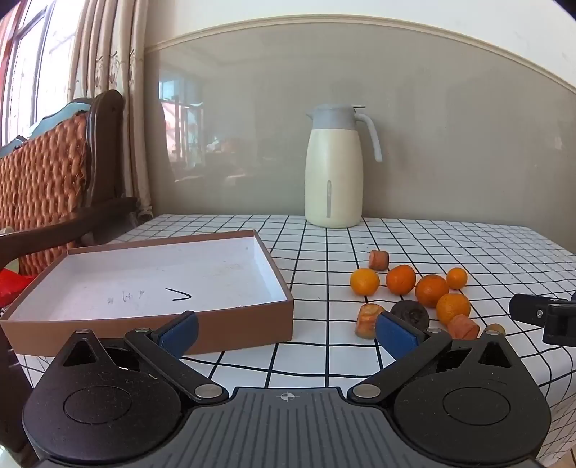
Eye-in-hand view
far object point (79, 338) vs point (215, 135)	point (215, 135)
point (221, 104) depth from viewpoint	64 cm
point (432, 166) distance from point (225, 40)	67 cm
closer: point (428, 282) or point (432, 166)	point (428, 282)
